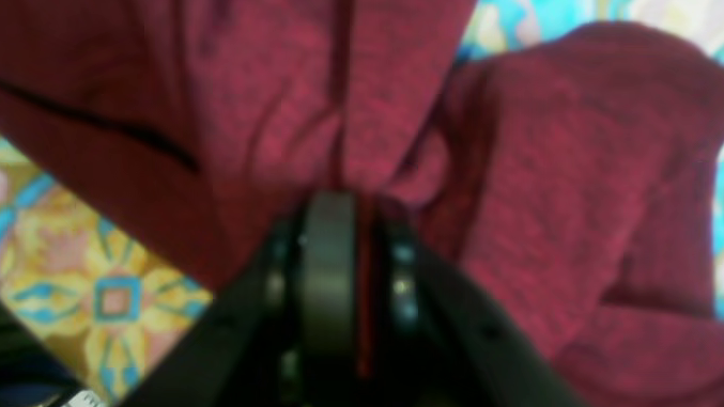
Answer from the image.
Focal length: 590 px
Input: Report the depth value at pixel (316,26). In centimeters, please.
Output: ~14.5 cm
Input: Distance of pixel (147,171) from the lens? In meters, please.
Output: ~0.148 m
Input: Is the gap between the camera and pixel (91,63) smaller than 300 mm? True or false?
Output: True
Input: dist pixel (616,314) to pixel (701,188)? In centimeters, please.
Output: ~4.1 cm
